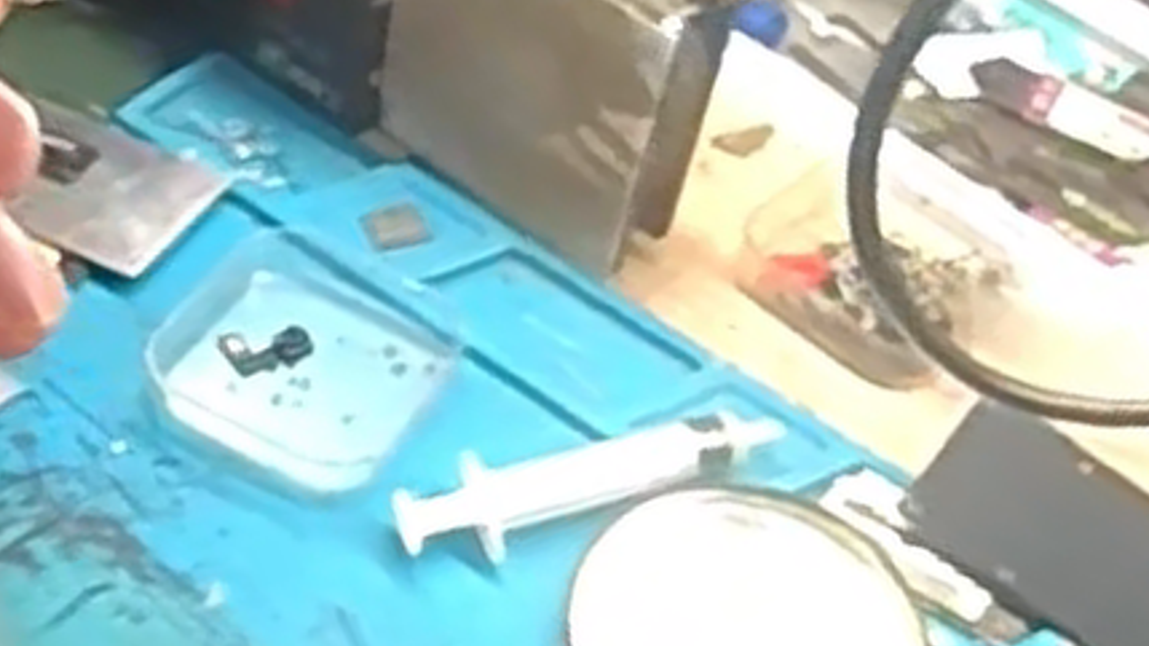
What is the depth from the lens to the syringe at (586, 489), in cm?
45.8
